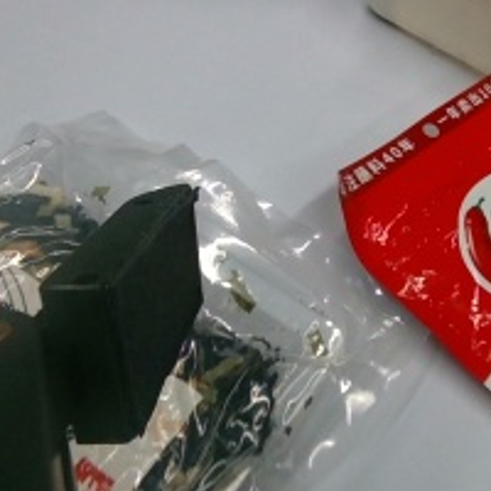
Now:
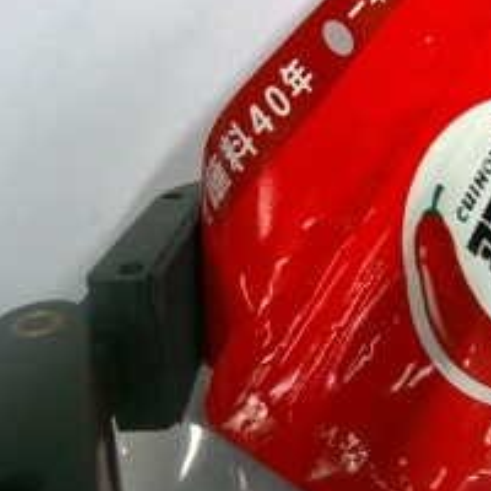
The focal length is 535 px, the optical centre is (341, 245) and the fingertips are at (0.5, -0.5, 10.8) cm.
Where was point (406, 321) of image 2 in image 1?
[456, 249]
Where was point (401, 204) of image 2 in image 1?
[459, 202]
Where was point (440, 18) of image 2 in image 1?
out of view
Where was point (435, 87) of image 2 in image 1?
[484, 156]
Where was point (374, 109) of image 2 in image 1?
[447, 161]
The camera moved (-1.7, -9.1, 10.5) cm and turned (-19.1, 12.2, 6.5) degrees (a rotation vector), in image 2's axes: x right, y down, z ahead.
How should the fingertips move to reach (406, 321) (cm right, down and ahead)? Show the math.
Match in image 1: (456, 249)
Lens distortion: small
Without the rotation = (456, 249) rotated by (19.1, -12.2, -6.5) degrees = (332, 59)
Shift in y = 59 - 321 = -262 px
Pixels from centre = 59 - 245 = -186 px
Depth = (focal length * move down - pixels from centre * move ahead) / shift = (535 * (-9.1) - (-186) * 10.5) / (-262) = (-4868.5 - (-1953)) / (-262) = -2915.5 / (-262) = 11.1 cm
Right of the camera = (x - centre x) * depth / focal length = (406 - 341) * 11.1 / 535 = 1.3 cm
Down from the camera = (y - centre y) * depth / focal length = (321 - 245) * 11.1 / 535 = 1.6 cm
Offset = (right, down, depth) - fingertips = (1.3, 1.6, 11.1) - (0.5, -0.5, 10.8) = (0.8, 2.1, 0.3) cm
Would closing now pinch that exact spot? no
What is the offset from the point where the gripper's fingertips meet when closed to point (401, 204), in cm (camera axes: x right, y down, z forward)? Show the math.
Match in image 1: (459, 202)
Lens distortion: small
Without the rotation = (459, 202) rotated by (19.1, -12.2, -6.5) degrees = (331, 6)
Shift in y = 6 - 204 = -198 px
Pixels from centre = 6 - 245 = -239 px
Depth = (focal length * move down - pixels from centre * move ahead) / shift = (535 * (-9.1) - (-239) * 10.5) / (-198) = (-4868.5 - (-2509.5)) / (-198) = -2359 / (-198) = 11.9 cm
Right of the camera = (x - centre x) * depth / focal length = (401 - 341) * 11.9 / 535 = 1.3 cm
Down from the camera = (y - centre y) * depth / focal length = (204 - 245) * 11.9 / 535 = -0.9 cm
Offset = (right, down, depth) - fingertips = (1.3, -0.9, 11.9) - (0.5, -0.5, 10.8) = (0.8, -0.4, 1.1) cm
Would closing now pinch that exact spot? maybe
